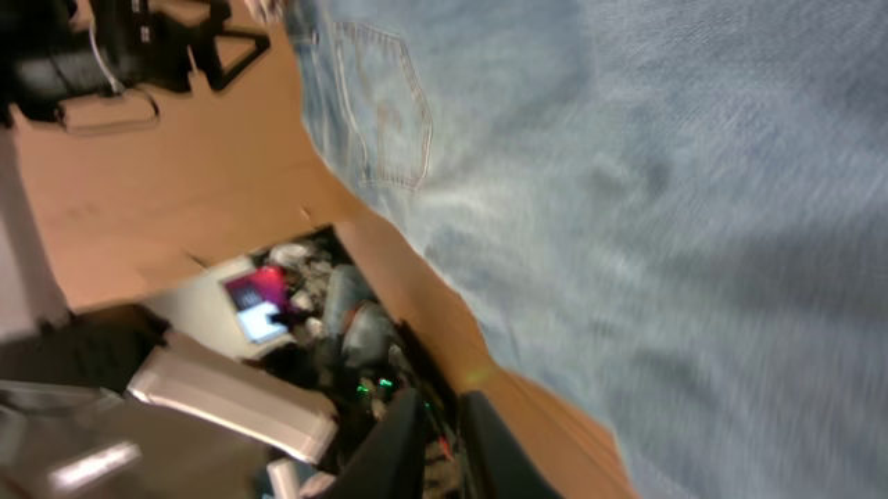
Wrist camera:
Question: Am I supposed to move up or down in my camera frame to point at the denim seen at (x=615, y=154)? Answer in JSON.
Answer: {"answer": "up"}

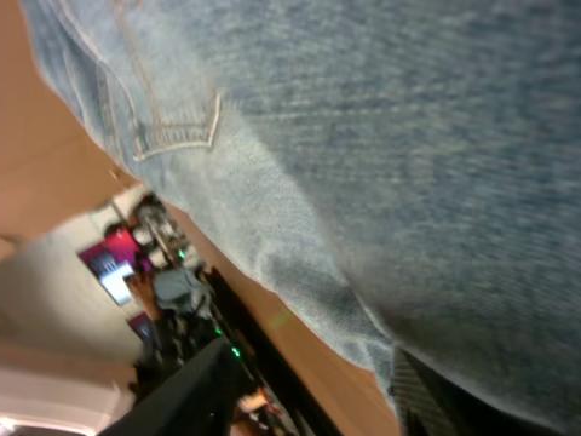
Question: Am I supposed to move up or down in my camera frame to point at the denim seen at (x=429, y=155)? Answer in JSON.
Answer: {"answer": "up"}

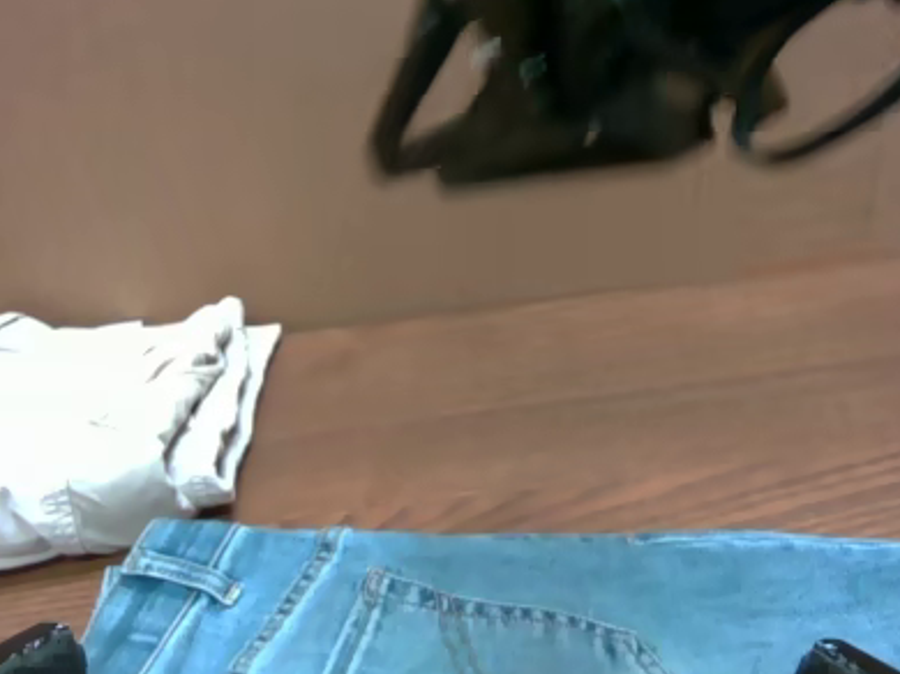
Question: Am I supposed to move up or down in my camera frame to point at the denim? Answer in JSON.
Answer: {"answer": "down"}

